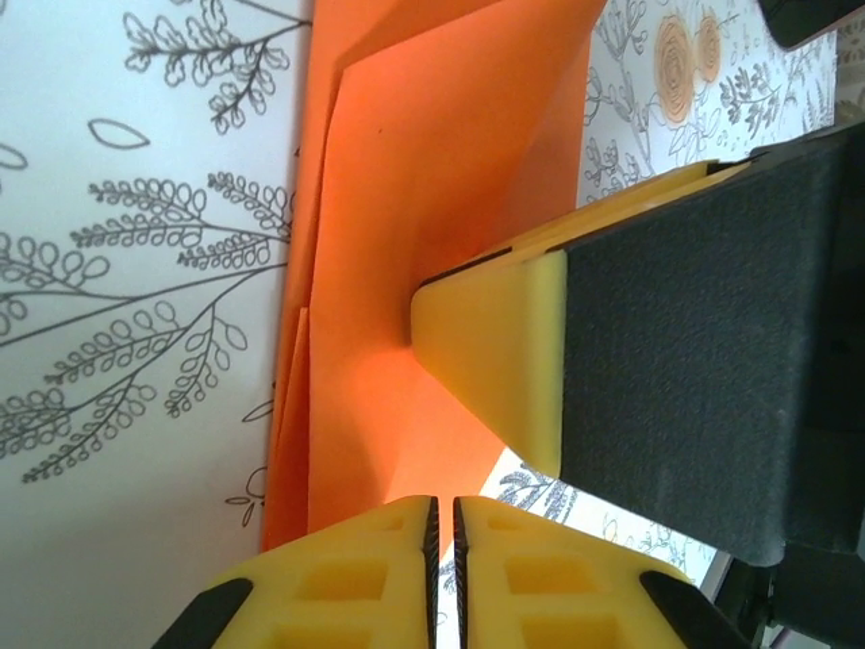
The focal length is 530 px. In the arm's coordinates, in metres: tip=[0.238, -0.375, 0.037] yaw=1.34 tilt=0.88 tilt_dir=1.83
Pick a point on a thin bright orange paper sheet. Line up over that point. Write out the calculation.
Thin bright orange paper sheet: pixel (442, 122)
Going straight down, the gripper lands at: (378, 490)
Error right in the image ≈ 0.013 m
Error up in the image ≈ 0.074 m
Image right, in the arm's axes = (cos(yaw), sin(yaw)) = (cos(1.34), sin(1.34)) = (0.229, 0.973)
Image up, in the arm's axes = (-sin(yaw), cos(yaw)) = (-0.973, 0.229)
Move = error right · image right + error up · image up = 0.013 · (0.229, 0.973) + 0.074 · (-0.973, 0.229) = (-0.069, 0.030) m
New position = tip + move = (0.238, -0.375) + (-0.069, 0.030) = (0.169, -0.345) m
Length of the move = √((-0.069)² + 0.030²) = 0.075 m
Lined up to begin with (within 0.02 m)? 0.075 ≥ 0.02, so no
